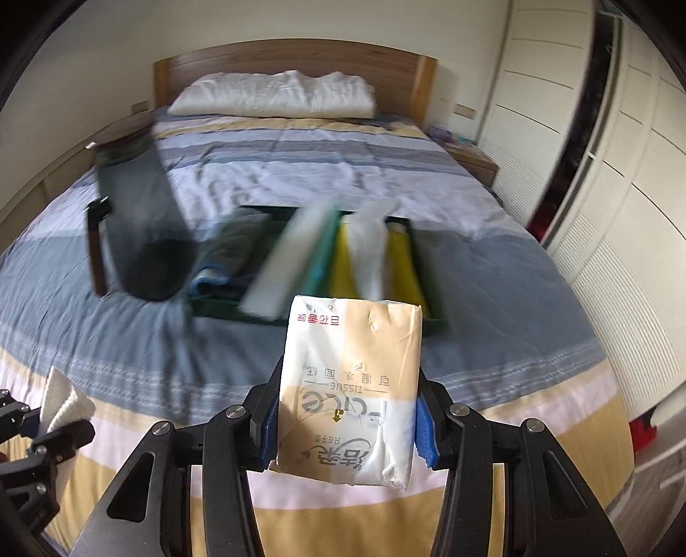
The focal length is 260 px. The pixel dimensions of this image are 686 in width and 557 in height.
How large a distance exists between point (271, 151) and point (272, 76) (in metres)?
0.771

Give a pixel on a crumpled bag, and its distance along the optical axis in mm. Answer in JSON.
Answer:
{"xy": [373, 244], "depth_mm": 363}

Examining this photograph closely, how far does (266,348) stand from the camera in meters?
0.288

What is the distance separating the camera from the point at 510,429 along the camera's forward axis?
67 mm

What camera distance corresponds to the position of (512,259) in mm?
473

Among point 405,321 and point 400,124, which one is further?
point 400,124

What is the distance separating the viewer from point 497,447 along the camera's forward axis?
6.1 cm

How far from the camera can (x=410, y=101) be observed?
136.0 centimetres

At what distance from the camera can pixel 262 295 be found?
11.42 inches

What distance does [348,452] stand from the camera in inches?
3.19

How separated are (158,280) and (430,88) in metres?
1.804

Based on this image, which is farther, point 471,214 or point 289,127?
point 289,127

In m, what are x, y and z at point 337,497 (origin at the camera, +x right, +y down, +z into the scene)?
(-0.008, 0.187, 0.189)

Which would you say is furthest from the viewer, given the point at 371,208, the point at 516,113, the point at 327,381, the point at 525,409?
the point at 516,113

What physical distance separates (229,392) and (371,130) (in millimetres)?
1216

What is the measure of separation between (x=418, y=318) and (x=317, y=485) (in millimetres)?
200

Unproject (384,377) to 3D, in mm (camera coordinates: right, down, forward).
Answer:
(13, 30, 89)

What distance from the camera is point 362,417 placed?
85 mm
